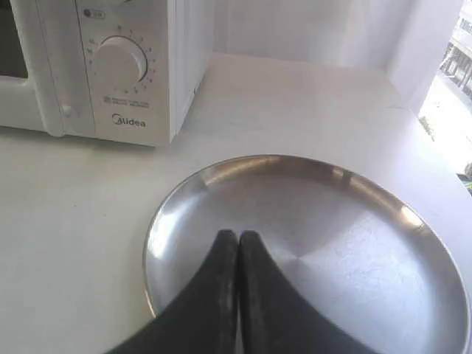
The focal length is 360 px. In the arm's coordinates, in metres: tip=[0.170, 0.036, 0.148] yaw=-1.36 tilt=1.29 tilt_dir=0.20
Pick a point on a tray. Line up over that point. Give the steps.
Tray: pixel (355, 244)
Spot straight below the gripper: below the image
Gap right in the image: about 0.124 m
Gap up in the image: about 0.143 m
Image right, in the arm's axes = (cos(yaw), sin(yaw)) = (cos(-1.36), sin(-1.36)) = (0.209, -0.978)
Image up, in the arm's axes = (-sin(yaw), cos(yaw)) = (0.978, 0.209)
Move = gap right * image right + gap up * image up = 0.124 * (0.209, -0.978) + 0.143 * (0.978, 0.209) = (0.166, -0.091) m
New position = tip + move = (0.170, 0.036) + (0.166, -0.091) = (0.336, -0.055) m
Distance to move = sqrt(0.166^2 + (-0.091)^2) = 0.189 m
Lined up before moving (within 0.02 m)? 0.189 >= 0.02, so no
